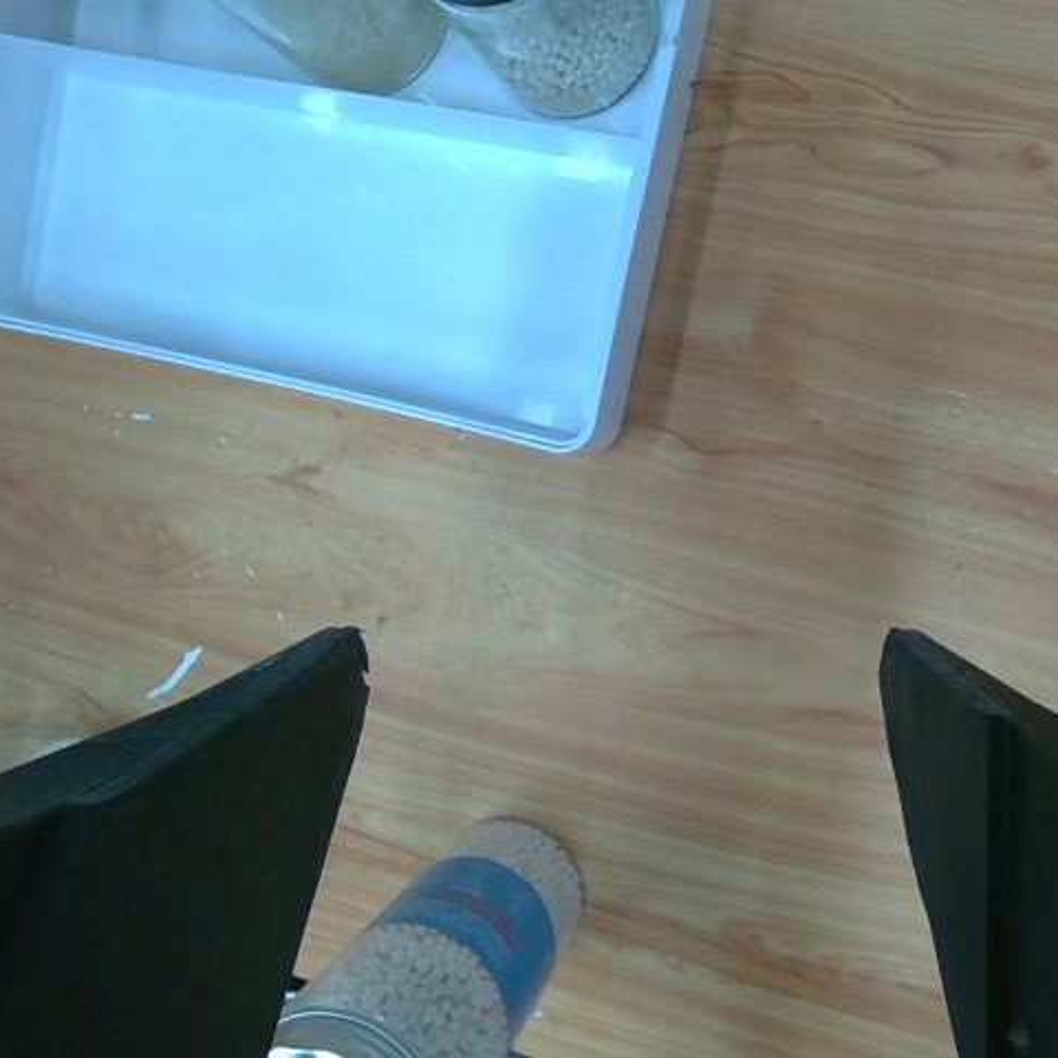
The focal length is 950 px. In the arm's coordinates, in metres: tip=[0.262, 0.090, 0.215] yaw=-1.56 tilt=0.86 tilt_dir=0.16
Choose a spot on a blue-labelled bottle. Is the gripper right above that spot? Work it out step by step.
Blue-labelled bottle: at (446, 937)
Where the gripper would land: (739, 569)
Offset right in the image ≈ -0.077 m
Offset up in the image ≈ -0.103 m
Image right, in the arm's axes = (cos(yaw), sin(yaw)) = (cos(-1.56), sin(-1.56)) = (0.011, -1.000)
Image up, in the arm's axes = (-sin(yaw), cos(yaw)) = (1.000, 0.011)
Move = offset right × image right + offset up × image up = -0.077 × (0.011, -1.000) + (-0.103) × (1.000, 0.011) = (-0.104, 0.076) m
Target = tip + move = (0.262, 0.090) + (-0.104, 0.076) = (0.158, 0.166) m
Length of the move = √((-0.104)² + 0.076²) = 0.129 m
Lined up (within 0.02 m)? 0.129 ≥ 0.02, so no
